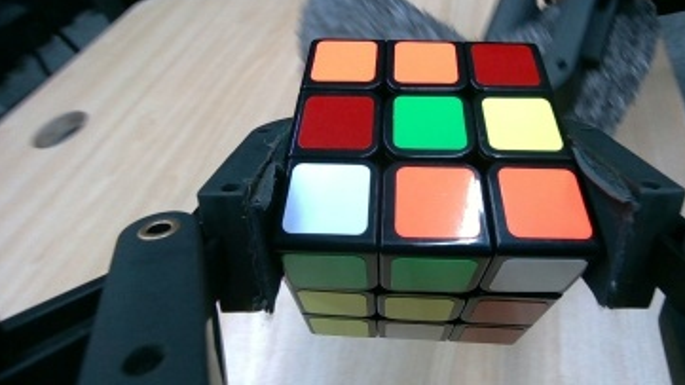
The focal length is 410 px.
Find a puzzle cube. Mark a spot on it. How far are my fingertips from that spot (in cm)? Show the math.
Where the fingertips would meet: at (431, 164), depth ≈ 11.2 cm
Puzzle cube: at (429, 173), depth ≈ 8.6 cm
Forward = object depth - fingertip depth = 8.6 - 11.2 = -2.6 cm
Right of the fingertips ≈ -0.3 cm
Down from the fingertips ≈ 0.1 cm
Total distance = √(forward² + right² + down²) = √((-2.6)² + (-0.3)² + 0.1²) = 2.6 cm
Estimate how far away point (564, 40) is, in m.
0.12
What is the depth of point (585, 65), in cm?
13.1
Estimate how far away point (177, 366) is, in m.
0.05
